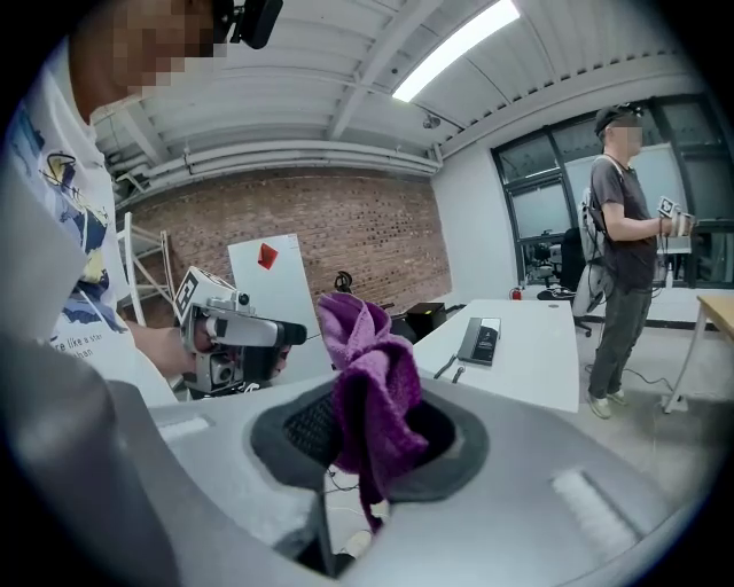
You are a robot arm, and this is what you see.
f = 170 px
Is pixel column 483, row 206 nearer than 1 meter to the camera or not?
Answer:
No
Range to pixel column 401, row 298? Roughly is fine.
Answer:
2.45 meters
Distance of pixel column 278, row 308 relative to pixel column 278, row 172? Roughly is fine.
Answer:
1.57 meters
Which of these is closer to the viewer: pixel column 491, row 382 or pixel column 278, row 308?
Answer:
Pixel column 491, row 382
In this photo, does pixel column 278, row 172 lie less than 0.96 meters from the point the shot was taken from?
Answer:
No
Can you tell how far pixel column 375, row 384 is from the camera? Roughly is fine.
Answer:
0.07 meters
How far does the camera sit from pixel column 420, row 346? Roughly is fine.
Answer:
0.69 meters
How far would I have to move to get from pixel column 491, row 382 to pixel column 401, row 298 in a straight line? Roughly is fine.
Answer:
2.06 meters
